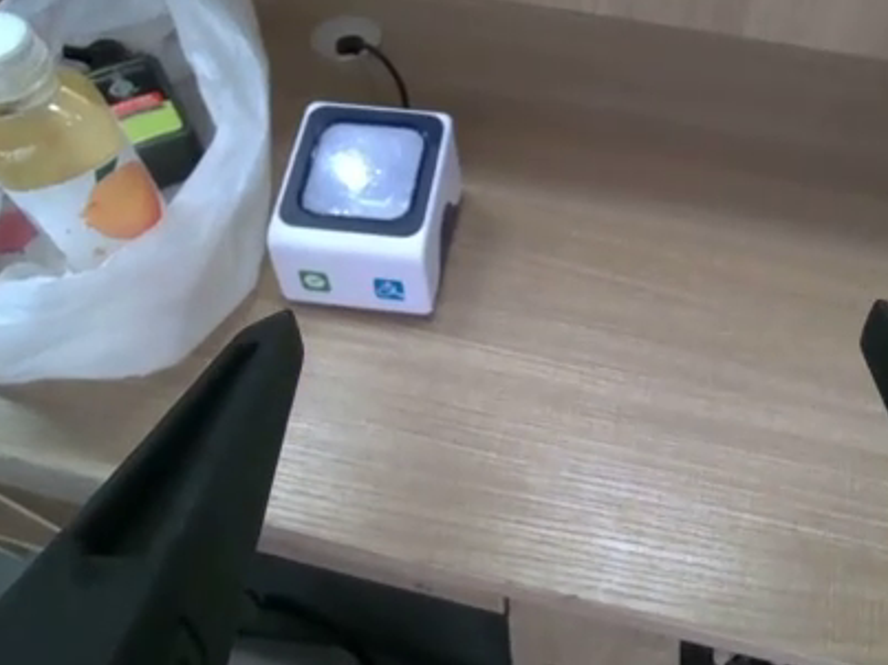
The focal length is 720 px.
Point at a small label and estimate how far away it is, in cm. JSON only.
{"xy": [95, 208], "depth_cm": 36.2}
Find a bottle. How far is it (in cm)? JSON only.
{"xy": [47, 137], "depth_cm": 32.8}
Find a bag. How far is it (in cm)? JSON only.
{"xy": [111, 322], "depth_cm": 37.2}
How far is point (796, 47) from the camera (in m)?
0.617
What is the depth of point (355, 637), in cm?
101.7
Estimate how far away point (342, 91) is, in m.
0.577
